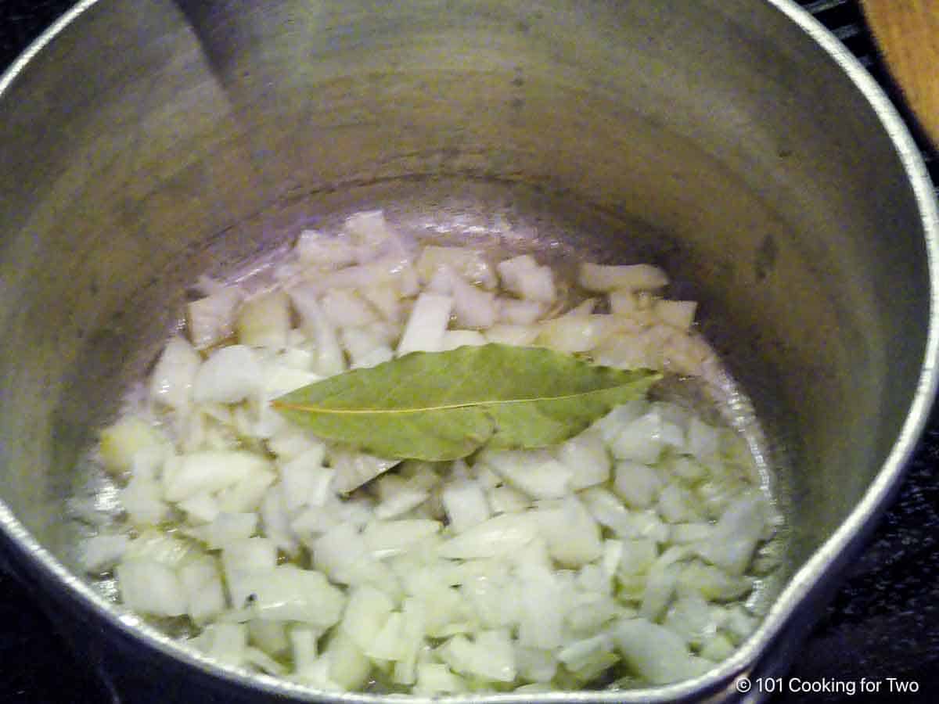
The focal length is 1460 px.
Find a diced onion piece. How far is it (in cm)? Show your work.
Location: (210, 472)
Opposite edges: (163, 483), (264, 459)
Size in the image = sqrt((264 - 163)^2 + (483 - 459)^2) = 104 px
True size: about 2.0 cm
Depth = focal length * true size / size in the image = 1460 * 2.0 / 104 = 28.1 cm
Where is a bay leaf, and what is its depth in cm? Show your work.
Location: (462, 400)
Opposite edges: (276, 408), (659, 377)
Size in the image = sqrt((659 - 276)^2 + (408 - 377)^2) = 384 px
True size: about 7.3 cm
Depth = focal length * true size / size in the image = 1460 * 7.3 / 384 = 27.8 cm
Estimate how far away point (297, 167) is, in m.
0.324
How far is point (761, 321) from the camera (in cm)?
30.9
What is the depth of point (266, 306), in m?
0.316
